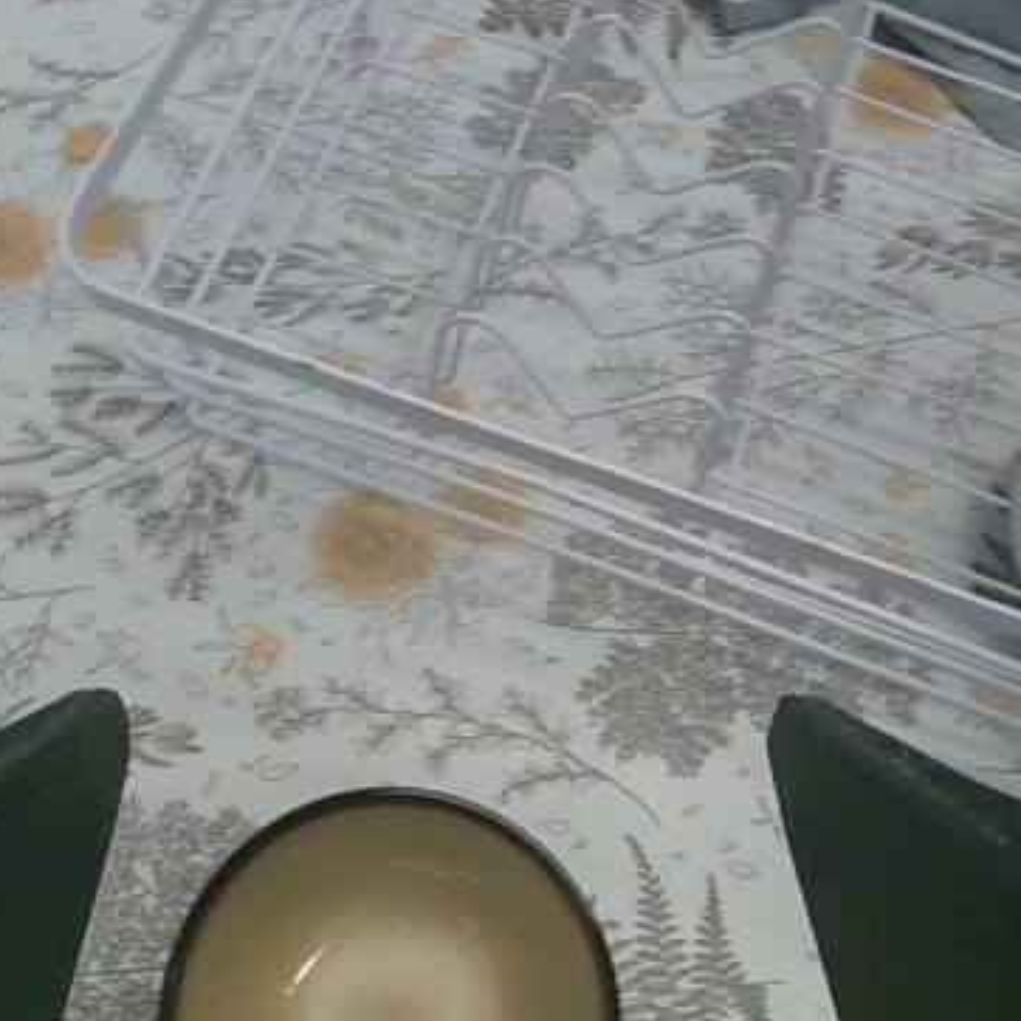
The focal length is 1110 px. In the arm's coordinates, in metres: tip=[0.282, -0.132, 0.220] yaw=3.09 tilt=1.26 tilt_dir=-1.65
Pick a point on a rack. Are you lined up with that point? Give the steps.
Rack: at (551, 260)
Where the gripper would land if lowered straight down: (394, 883)
Offset right in the picture ≈ 0.053 m
Offset up in the picture ≈ 0.230 m
Picture right, in the arm's axes = (cos(yaw), sin(yaw)) = (cos(3.09), sin(3.09)) = (-0.999, 0.052)
Picture up, in the arm's axes = (-sin(yaw), cos(yaw)) = (-0.052, -0.999)
Move = offset right × picture right + offset up × picture up = 0.053 × (-0.999, 0.052) + 0.230 × (-0.052, -0.999) = (-0.065, -0.227) m
Goal = tip + move = (0.282, -0.132) + (-0.065, -0.227) = (0.217, -0.359) m
Length of the move = √((-0.065)² + (-0.227)²) = 0.236 m
Lined up (within 0.02 m)? 0.236 ≥ 0.02, so no
